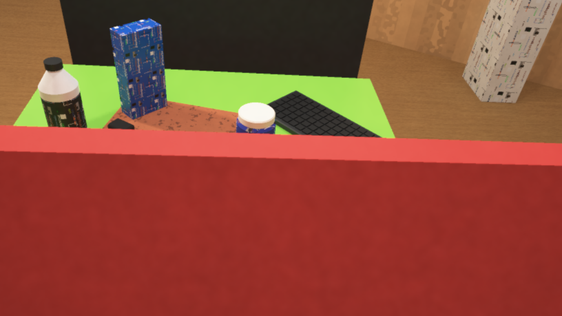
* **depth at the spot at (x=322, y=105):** 1076 mm
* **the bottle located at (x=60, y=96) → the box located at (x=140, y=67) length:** 162 mm
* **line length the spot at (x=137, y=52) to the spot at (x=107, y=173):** 744 mm
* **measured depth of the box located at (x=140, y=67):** 938 mm
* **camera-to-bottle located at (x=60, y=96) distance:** 846 mm
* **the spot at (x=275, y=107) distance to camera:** 1050 mm
